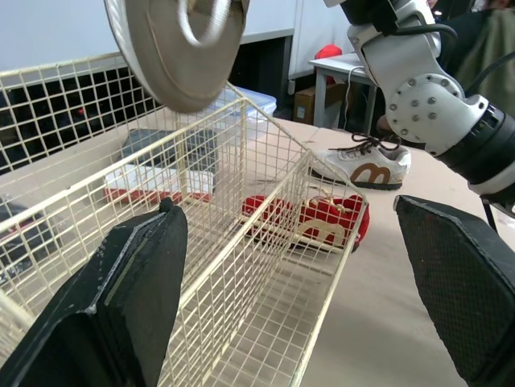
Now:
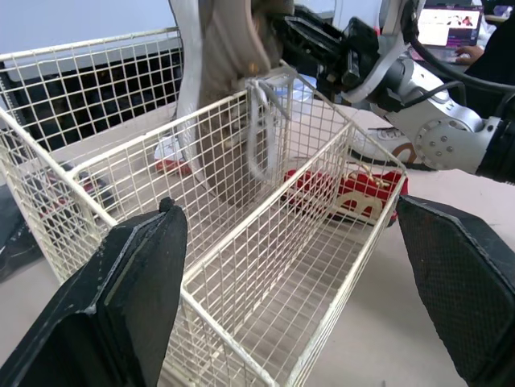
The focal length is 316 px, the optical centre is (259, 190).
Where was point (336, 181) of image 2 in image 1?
[297, 209]
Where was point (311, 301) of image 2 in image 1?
[275, 347]
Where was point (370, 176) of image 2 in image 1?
[331, 202]
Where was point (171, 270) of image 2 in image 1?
on the gripper
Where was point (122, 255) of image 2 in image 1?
on the gripper
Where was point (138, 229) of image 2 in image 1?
on the gripper
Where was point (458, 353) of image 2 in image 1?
on the gripper
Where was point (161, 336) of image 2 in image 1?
on the gripper
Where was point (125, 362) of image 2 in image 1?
on the gripper
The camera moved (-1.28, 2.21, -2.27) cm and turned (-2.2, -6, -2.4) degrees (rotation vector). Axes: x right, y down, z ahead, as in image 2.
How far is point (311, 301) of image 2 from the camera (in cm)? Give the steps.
In image 1: (275, 347)
Lens distortion: small
With the camera's turn undone = (275, 347) rotated by (2.2, 6, 2.4) degrees = (302, 335)
Parallax in y = 335 − 301 = 34 px
Pixels from centre = 335 − 190 = 145 px
Depth = (focal length × move down − pixels from centre × move ahead) / parallax = (316 × 2.21 − 145 × (-2.27)) / 34 = (698.36 − (-329.15)) / 34 = 1027.51 / 34 = 30.2 cm
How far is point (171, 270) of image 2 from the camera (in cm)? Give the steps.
In image 1: it moves with the camera, so can't triangulate
Estimated depth ≈ 8.4 cm
